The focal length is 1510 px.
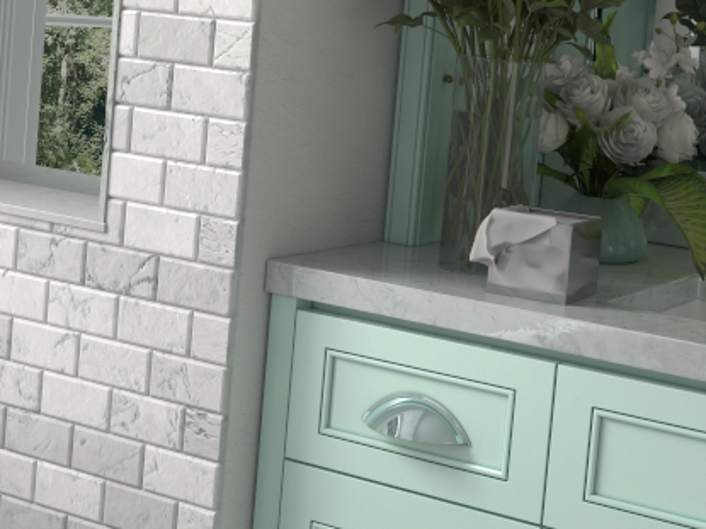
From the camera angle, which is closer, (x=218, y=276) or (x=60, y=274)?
(x=218, y=276)

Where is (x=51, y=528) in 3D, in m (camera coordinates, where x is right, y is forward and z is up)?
(-0.43, 2.30, -0.38)

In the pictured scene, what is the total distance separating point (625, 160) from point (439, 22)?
35 centimetres

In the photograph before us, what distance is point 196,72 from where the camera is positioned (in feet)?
6.81

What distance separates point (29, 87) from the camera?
8.22ft

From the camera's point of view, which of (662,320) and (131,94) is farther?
(131,94)

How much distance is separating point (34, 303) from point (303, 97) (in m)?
0.51

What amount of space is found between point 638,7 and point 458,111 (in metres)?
0.59

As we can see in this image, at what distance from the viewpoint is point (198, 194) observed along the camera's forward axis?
6.87 ft

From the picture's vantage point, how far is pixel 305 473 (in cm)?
213

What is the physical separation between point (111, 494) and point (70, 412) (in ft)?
0.44

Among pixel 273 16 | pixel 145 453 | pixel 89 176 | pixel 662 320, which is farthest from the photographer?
pixel 89 176

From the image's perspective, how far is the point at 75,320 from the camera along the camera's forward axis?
2241 mm

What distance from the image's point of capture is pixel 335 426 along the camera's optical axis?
6.91 feet

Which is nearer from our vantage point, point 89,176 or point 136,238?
point 136,238

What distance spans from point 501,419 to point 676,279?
426 mm

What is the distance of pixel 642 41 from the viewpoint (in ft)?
8.36

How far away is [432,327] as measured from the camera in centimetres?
204

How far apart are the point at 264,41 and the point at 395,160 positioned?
377 millimetres

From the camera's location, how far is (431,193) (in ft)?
7.71

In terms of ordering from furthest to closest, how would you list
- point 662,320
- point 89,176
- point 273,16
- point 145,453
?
point 89,176 → point 145,453 → point 273,16 → point 662,320

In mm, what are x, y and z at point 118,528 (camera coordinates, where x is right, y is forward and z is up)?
(-327, 2233, -370)

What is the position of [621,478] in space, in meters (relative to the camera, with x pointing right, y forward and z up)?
(0.33, 1.87, -0.27)
